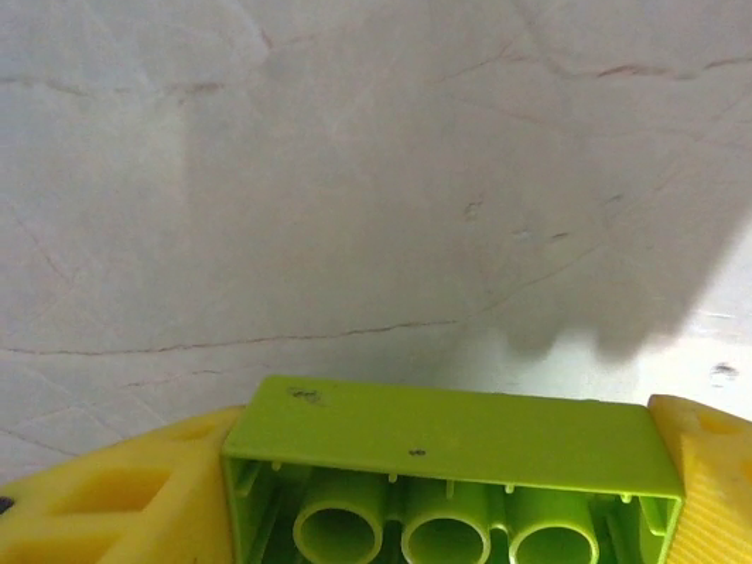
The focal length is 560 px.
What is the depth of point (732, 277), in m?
0.103
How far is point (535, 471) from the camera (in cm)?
7.6
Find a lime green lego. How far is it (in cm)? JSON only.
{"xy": [349, 472], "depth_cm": 7.9}
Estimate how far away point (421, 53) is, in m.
0.091
